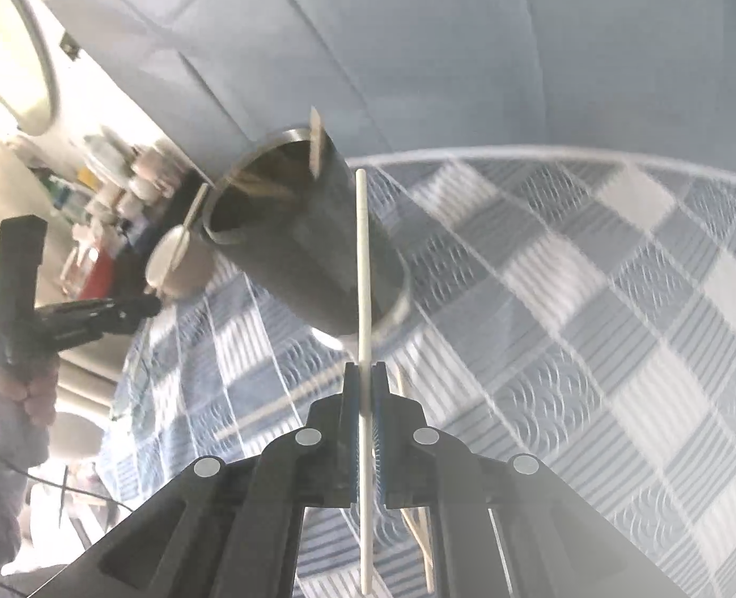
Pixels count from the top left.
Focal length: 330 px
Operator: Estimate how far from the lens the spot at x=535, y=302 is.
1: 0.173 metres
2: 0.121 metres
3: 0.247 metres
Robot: 3
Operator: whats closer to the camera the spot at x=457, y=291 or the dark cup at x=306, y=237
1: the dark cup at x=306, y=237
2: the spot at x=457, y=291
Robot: 1
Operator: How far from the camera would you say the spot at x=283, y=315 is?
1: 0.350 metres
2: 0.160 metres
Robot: 1
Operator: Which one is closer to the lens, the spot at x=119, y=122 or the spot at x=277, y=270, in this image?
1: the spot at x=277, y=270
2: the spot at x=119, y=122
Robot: 1
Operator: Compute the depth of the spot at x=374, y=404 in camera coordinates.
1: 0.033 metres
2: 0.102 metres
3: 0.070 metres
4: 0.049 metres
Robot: 2
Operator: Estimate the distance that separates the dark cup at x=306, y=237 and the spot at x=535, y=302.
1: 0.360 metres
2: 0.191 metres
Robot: 2
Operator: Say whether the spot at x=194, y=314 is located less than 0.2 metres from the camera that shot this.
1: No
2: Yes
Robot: 1
